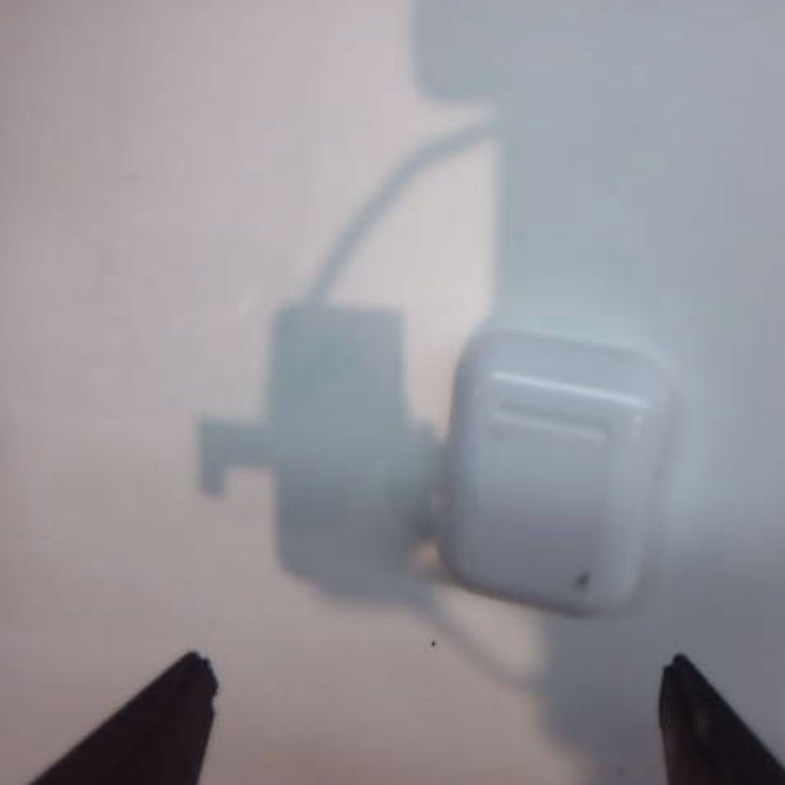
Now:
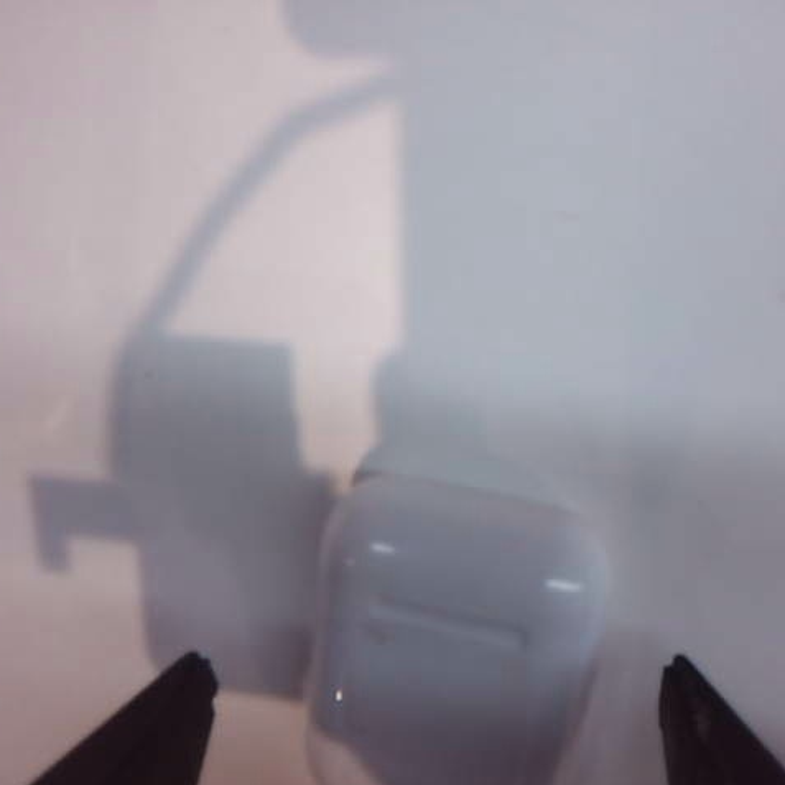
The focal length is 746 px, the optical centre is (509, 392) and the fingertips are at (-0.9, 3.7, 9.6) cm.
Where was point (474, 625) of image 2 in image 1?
[570, 425]
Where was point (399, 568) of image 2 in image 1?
[514, 384]
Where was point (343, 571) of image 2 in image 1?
[471, 391]
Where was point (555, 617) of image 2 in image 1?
[631, 420]
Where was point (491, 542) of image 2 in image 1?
[582, 367]
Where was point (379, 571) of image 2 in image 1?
[499, 386]
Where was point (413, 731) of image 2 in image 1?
[525, 511]
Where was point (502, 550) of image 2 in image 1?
[590, 373]
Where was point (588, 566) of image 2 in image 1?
[655, 393]
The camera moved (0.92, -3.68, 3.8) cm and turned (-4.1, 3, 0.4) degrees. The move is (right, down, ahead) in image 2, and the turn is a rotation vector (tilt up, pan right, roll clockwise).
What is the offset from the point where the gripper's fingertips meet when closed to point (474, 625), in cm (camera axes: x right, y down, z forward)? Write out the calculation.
Match in image 1: (570, 425)
Lens distortion: small
Corrected for the turn = (570, 425) rotated by (4.1, -3, -0.4) degrees = (531, 371)
Parallax in y = 371 - 625 = -254 px
Pixels from centre = 371 - 392 = -21 px
Depth = (focal length · move down - pixels from centre · move ahead) / parallax = (746 · (-3.68) - (-21) · 3.8) / (-254) = (-2745.28 - (-79.8)) / (-254) = -2665.48 / (-254) = 10.5 cm
Right of the camera = (x - centre x) · depth / focal length = (474 - 509) · 10.5 / 746 = -0.5 cm
Down from the camera = (y - centre y) · depth / focal length = (625 - 392) · 10.5 / 746 = 3.3 cm
Offset = (right, down, depth) - fingertips = (-0.5, 3.3, 10.5) - (-0.9, 3.7, 9.6) = (0.4, -0.4, 0.9) cm
Between the fingers? maybe
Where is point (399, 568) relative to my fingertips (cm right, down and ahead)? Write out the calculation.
Match in image 1: (514, 384)
Lens distortion: small
Corrected for the turn = (514, 384) rotated by (4.1, -3, -0.4) degrees = (475, 331)
Parallax in y = 331 - 568 = -237 px
Pixels from centre = 331 - 392 = -61 px
Depth = (focal length · move down - pixels from centre · move ahead) / parallax = (746 · (-3.68) - (-61) · 3.8) / (-237) = (-2745.28 - (-231.8)) / (-237) = -2513.48 / (-237) = 10.6 cm
Right of the camera = (x - centre x) · depth / focal length = (399 - 509) · 10.6 / 746 = -1.6 cm
Down from the camera = (y - centre y) · depth / focal length = (568 - 392) · 10.6 / 746 = 2.5 cm
Offset = (right, down, depth) - fingertips = (-1.6, 2.5, 10.6) - (-0.9, 3.7, 9.6) = (-0.7, -1.2, 1.0) cm
Between the fingers? maybe
